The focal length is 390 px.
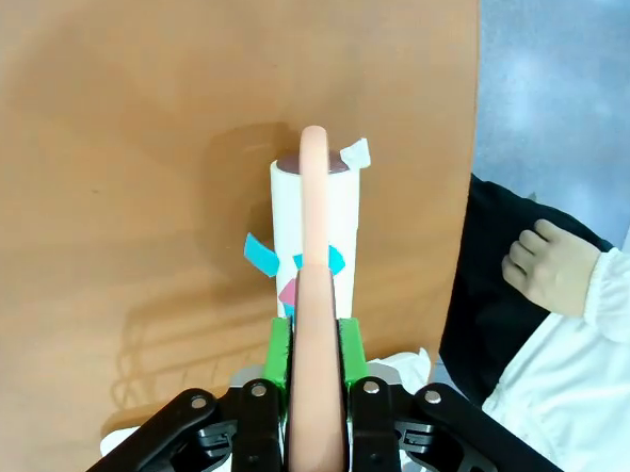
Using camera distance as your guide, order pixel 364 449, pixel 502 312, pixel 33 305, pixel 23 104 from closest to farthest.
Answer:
pixel 364 449 → pixel 23 104 → pixel 33 305 → pixel 502 312

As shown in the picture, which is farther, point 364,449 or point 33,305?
point 33,305

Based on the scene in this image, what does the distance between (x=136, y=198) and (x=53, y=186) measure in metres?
0.048

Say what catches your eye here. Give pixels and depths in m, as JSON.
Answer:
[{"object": "roll", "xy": [344, 216], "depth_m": 0.182}, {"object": "handle", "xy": [316, 328], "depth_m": 0.126}]

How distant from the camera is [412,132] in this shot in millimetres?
245

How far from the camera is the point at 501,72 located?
3.965 feet

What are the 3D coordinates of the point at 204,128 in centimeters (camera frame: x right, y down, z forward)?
(-5.8, -5.7, 19.3)

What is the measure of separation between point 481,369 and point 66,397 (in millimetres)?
540

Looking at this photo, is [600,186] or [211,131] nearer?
[211,131]

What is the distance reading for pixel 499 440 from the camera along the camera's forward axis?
0.260ft

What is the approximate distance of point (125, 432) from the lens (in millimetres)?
258

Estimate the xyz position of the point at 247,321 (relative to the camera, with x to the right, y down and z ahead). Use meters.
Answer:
(-0.047, 0.060, 0.264)

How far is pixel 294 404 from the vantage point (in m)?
0.103

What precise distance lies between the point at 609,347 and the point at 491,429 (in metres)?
0.417

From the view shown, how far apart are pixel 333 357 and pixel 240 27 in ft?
0.530

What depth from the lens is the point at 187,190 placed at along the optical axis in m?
0.205

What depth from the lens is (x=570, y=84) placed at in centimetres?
137.5

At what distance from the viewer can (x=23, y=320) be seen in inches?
7.72
